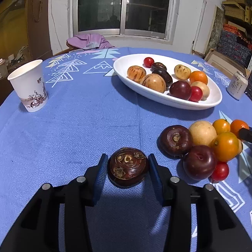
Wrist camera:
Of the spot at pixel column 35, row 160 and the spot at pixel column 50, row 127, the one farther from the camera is the spot at pixel column 50, row 127.
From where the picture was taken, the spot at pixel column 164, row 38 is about 1.12 metres away.
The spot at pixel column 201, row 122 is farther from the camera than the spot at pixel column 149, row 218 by 0.05 metres.
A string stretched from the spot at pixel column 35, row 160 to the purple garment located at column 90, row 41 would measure 1.02 metres.
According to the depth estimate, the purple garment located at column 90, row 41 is 0.79 metres from the camera.
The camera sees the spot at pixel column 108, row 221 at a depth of 0.08 metres.
